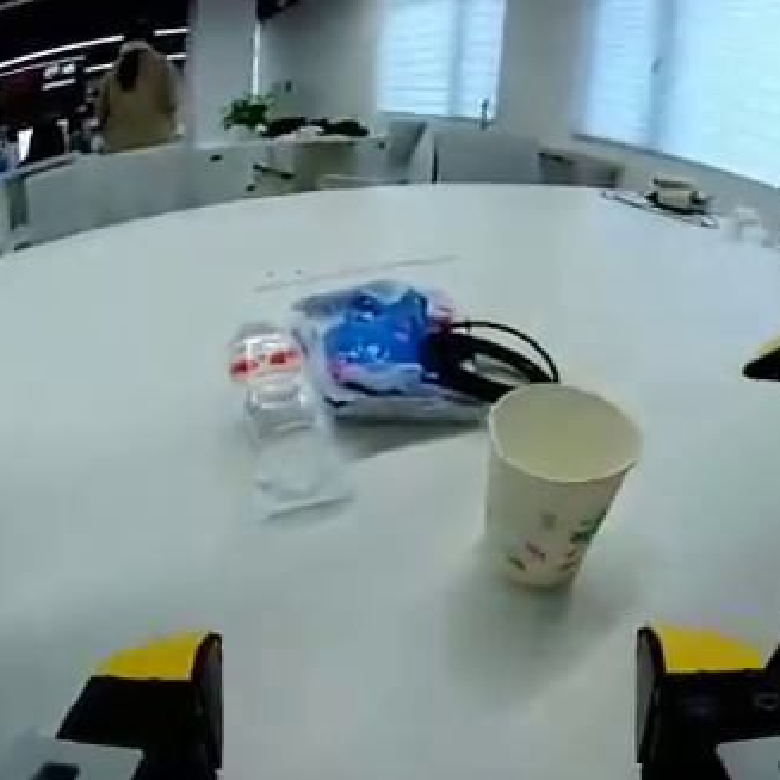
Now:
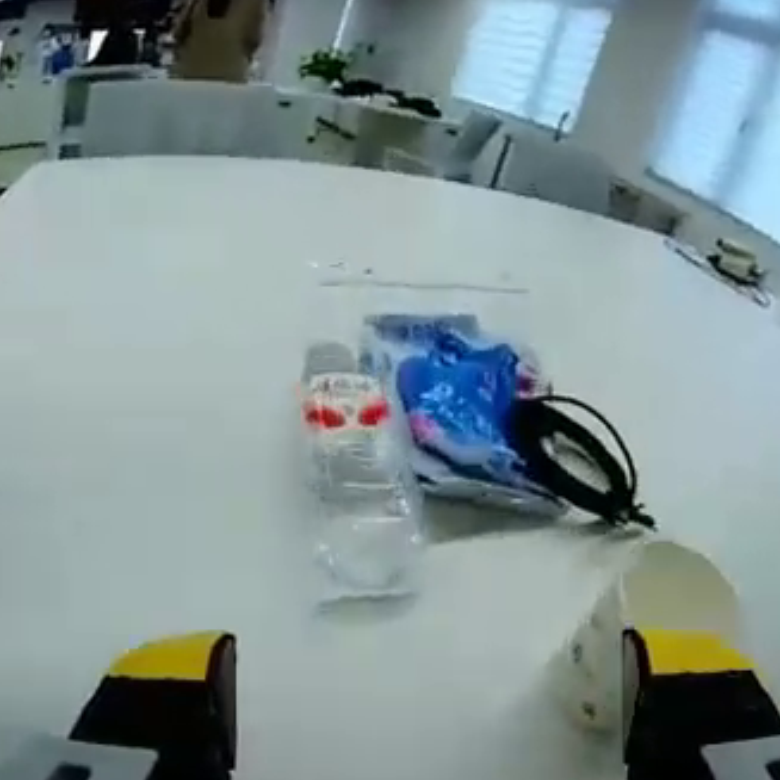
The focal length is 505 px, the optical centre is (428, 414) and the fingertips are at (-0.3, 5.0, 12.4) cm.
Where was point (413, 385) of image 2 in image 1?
[337, 345]
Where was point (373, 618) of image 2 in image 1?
[311, 521]
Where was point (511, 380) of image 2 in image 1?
[424, 320]
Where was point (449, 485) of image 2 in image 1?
[363, 404]
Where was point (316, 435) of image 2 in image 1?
[244, 390]
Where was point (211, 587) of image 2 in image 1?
[171, 536]
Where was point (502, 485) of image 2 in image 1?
[414, 396]
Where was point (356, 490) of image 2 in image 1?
[285, 429]
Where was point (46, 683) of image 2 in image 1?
[46, 632]
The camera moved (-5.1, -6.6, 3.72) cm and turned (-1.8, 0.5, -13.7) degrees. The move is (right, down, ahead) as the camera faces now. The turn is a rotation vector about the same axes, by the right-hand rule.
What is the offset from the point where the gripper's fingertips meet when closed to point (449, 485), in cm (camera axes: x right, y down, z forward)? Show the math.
Match in image 1: (363, 404)
Lens distortion: small
Without the rotation = (363, 404) rotated by (1.8, -0.5, 13.7) degrees = (365, 373)
Disparity in y = 373 − 485 = -112 px
Pixels from centre = 373 − 414 = -41 px
Depth = (focal length × move down − pixels from centre × move ahead) ÷ disparity = (505 × (-6.6) − (-41) × 3.72) ÷ (-112) = (-3333 − (-152.52)) ÷ (-112) = -3180.48 ÷ (-112) = 28.4 cm
Right of the camera = (x − centre x) × depth ÷ focal length = (449 − 428) × 28.4 ÷ 505 = 1.2 cm
Down from the camera = (y − centre y) × depth ÷ focal length = (485 − 414) × 28.4 ÷ 505 = 4.0 cm
Offset = (right, down, depth) − fingertips = (1.2, 4.0, 28.4) − (-0.3, 5.0, 12.4) = (1.5, -1.0, 16.0) cm
If I closed now, would that point be between the fingertips? no
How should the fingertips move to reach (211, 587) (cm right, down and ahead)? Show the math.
Match in image 1: (171, 536)
Lens distortion: too large to triangulate
Depth ≈ 21.6 cm
Right of the camera ≈ -10.4 cm
Down from the camera ≈ 8.3 cm
Offset = (right, down, depth) − fingertips = (-10.4, 8.3, 21.6) − (-0.3, 5.0, 12.4) = (-10.1, 3.3, 9.2) cm
If I closed now, would that point be between the fingertips? no
